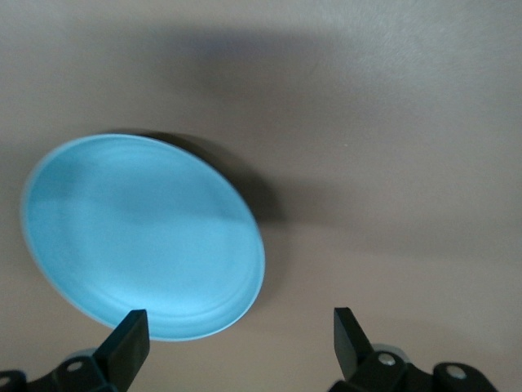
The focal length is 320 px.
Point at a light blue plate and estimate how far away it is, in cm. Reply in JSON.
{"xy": [143, 237], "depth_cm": 28.2}
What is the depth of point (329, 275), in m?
0.282
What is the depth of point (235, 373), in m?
0.350
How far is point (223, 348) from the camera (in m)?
0.335
